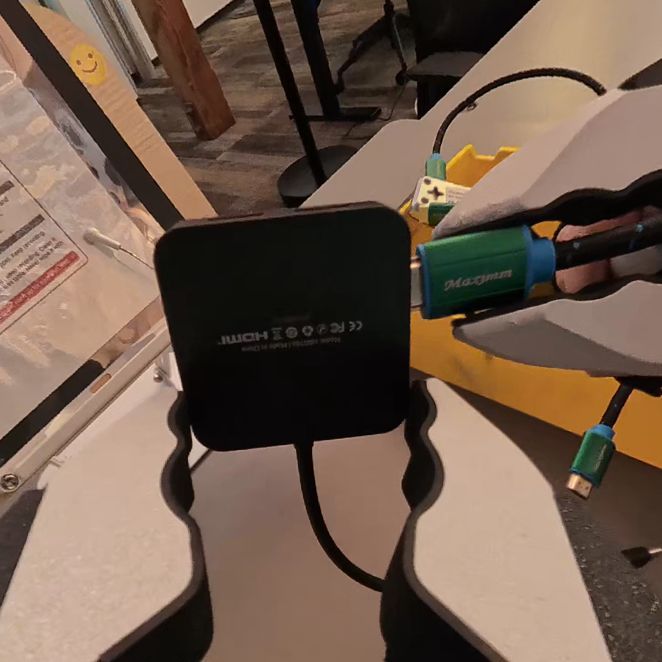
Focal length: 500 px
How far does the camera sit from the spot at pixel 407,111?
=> about 254.1 centimetres
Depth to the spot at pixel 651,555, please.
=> about 30.9 centimetres
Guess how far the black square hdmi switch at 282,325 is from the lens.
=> about 12.3 centimetres
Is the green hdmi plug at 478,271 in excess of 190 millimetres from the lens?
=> nope
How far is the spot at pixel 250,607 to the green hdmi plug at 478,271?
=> about 33.4 centimetres
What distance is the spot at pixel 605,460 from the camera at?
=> about 25.8 centimetres
